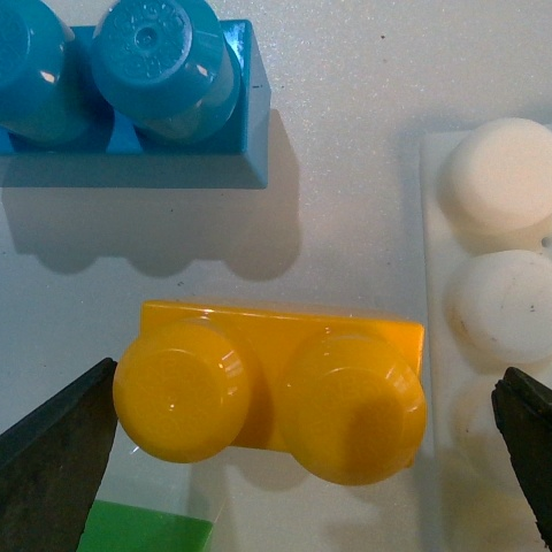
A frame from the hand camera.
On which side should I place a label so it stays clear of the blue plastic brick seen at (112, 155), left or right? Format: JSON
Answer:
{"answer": "right"}
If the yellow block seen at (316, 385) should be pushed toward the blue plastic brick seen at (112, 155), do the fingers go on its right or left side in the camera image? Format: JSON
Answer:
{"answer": "right"}
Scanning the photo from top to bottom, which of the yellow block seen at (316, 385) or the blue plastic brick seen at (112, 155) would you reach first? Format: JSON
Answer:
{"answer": "the blue plastic brick"}
